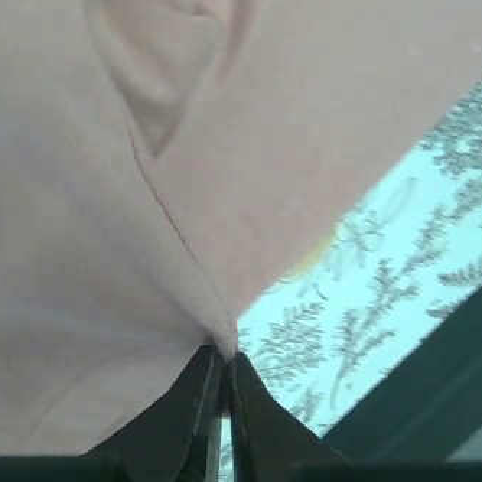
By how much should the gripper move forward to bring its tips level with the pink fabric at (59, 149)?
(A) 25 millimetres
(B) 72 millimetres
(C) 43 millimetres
(C)
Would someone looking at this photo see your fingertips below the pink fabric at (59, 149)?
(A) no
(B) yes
(B)
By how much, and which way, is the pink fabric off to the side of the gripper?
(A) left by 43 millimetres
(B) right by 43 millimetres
(A)
